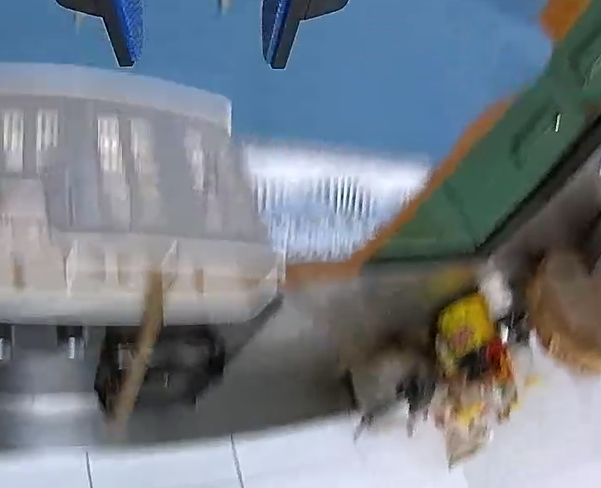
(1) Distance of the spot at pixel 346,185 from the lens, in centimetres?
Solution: 52.8 cm.
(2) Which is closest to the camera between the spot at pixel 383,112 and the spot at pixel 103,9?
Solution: The spot at pixel 103,9.
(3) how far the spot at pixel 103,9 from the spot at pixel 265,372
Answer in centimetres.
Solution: 108.4 cm.
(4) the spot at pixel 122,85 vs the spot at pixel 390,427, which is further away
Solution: The spot at pixel 390,427.
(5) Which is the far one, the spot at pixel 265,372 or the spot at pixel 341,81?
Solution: The spot at pixel 265,372.
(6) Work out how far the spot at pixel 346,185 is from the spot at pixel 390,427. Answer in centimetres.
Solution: 83.1 cm.
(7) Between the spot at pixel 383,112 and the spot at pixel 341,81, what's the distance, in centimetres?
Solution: 6.6 cm.
